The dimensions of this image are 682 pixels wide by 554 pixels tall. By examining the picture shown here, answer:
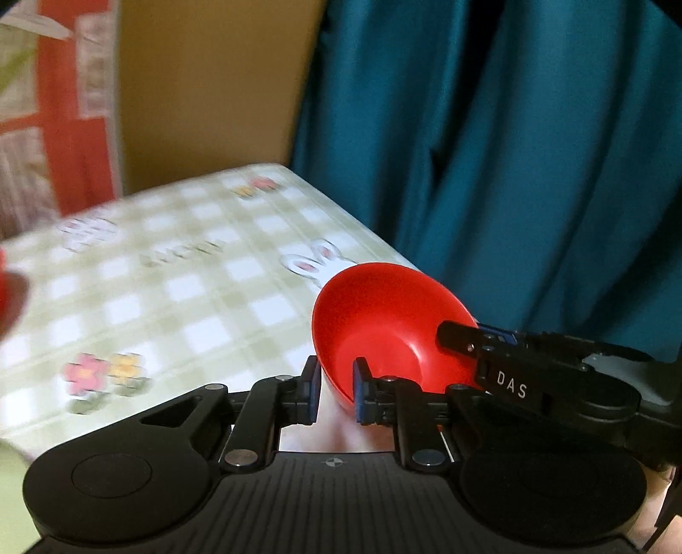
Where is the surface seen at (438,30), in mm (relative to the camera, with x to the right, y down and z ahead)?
(144, -349, 330)

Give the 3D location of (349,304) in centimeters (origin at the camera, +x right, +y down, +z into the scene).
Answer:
(0.8, 1.6, 19.7)

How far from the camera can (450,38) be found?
1.053 feet

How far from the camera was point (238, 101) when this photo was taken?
1.343 feet

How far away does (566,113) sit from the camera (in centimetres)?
26.9

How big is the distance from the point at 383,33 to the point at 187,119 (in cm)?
31.3

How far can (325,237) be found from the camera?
38.6 centimetres

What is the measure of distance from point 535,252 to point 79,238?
576mm

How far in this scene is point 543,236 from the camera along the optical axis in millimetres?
346

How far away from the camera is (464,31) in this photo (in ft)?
1.005

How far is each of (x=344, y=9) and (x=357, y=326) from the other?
0.465m

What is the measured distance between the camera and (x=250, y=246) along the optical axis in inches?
13.59

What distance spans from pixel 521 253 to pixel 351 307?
0.297 metres

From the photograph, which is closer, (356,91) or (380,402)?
(380,402)

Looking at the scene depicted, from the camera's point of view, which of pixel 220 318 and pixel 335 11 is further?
pixel 335 11

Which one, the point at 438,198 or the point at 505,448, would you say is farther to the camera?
the point at 438,198

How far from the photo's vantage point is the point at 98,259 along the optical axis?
0.278 m

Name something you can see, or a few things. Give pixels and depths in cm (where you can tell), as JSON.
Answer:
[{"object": "teal curtain", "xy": [533, 171], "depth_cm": 32.5}, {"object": "red bowl", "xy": [384, 328], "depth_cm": 21.0}, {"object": "red patterned panel", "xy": [56, 107]}, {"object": "checked tablecloth", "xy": [171, 298], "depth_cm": 26.7}, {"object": "tan board", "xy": [213, 94], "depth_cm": 37.9}]
